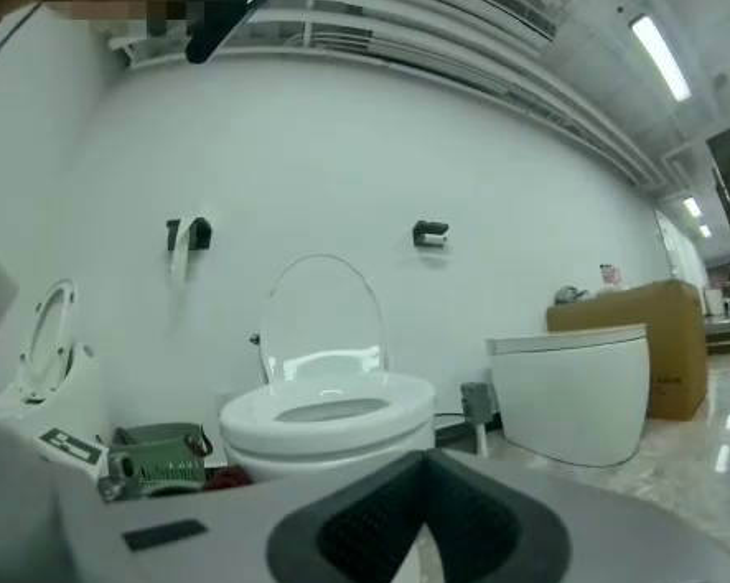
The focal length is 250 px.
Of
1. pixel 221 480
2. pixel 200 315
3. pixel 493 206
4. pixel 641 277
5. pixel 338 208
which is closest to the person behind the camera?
pixel 221 480

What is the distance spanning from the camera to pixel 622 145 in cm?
177.0

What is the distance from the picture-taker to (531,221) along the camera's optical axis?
1517mm

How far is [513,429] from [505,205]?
140.8 cm

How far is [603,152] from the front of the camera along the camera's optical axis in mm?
1969

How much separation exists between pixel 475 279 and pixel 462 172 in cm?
74.6

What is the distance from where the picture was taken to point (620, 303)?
0.83m

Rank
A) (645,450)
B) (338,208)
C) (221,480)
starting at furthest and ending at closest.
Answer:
(338,208) → (645,450) → (221,480)

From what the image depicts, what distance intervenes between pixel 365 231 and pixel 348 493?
123.9 cm

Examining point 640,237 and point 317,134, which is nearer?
point 317,134

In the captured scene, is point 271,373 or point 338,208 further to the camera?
point 338,208

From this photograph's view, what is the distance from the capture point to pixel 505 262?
136.7cm

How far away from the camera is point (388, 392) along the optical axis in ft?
1.59

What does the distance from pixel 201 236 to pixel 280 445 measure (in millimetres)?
1153

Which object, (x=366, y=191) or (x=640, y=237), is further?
(x=640, y=237)

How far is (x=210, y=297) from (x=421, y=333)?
961mm

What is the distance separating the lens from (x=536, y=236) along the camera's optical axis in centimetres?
148.9

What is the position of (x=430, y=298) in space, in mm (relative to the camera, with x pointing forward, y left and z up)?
(1216, -326, -34)

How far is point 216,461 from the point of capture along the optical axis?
2.813 ft

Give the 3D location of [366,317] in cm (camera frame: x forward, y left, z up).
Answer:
(77.4, -0.4, -7.8)

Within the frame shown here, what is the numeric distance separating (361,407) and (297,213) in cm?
98.5

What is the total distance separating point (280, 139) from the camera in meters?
1.31

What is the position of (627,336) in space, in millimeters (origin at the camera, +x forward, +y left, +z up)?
(475, -764, -111)
